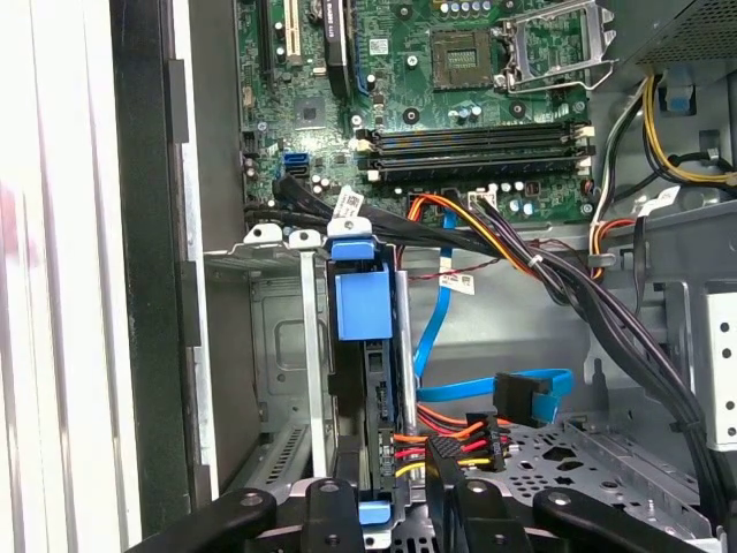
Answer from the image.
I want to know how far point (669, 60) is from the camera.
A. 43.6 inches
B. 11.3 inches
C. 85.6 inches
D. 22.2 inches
B. 11.3 inches
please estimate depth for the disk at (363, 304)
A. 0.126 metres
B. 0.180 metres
B. 0.180 metres
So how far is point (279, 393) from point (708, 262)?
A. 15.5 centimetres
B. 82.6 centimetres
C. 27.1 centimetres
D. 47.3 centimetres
C. 27.1 centimetres
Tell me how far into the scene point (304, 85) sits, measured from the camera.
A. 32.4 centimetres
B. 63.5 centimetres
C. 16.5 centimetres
A. 32.4 centimetres
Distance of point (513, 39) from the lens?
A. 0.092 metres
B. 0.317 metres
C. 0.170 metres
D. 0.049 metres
B. 0.317 metres
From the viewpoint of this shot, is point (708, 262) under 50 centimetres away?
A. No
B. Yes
B. Yes
